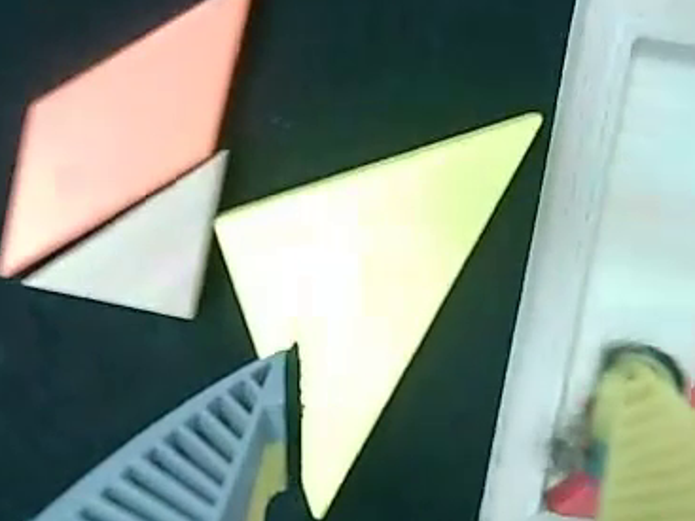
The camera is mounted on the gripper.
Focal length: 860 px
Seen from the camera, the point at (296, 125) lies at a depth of 17.0 centimetres.
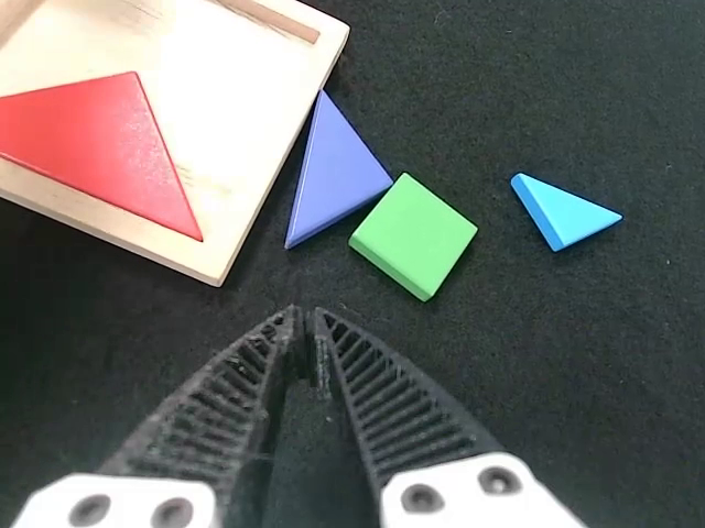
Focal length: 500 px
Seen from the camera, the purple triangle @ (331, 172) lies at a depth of 18.2 centimetres.
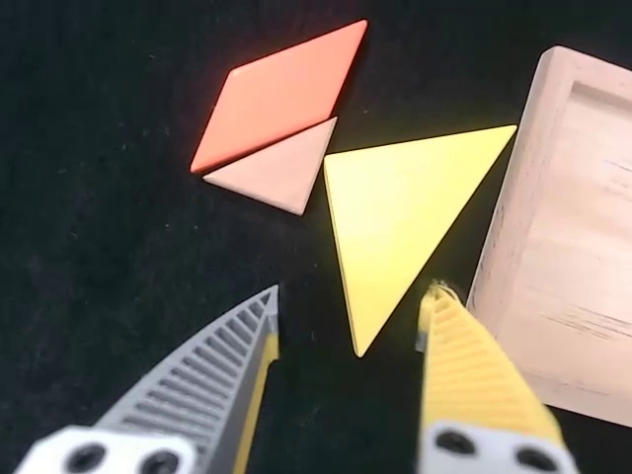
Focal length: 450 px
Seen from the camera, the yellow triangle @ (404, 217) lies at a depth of 14.8 centimetres.
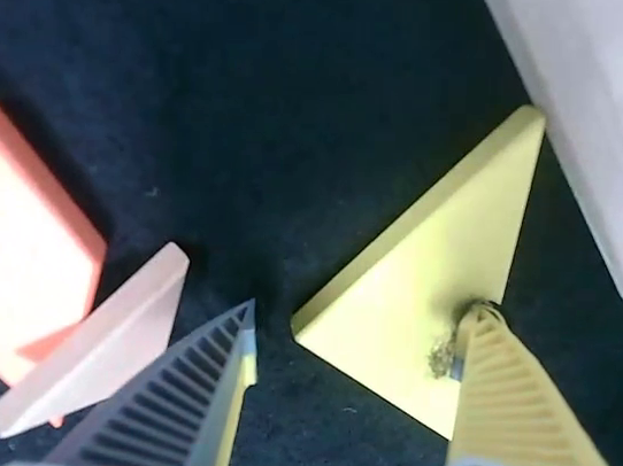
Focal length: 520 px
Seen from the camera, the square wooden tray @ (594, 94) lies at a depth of 9.3 centimetres.
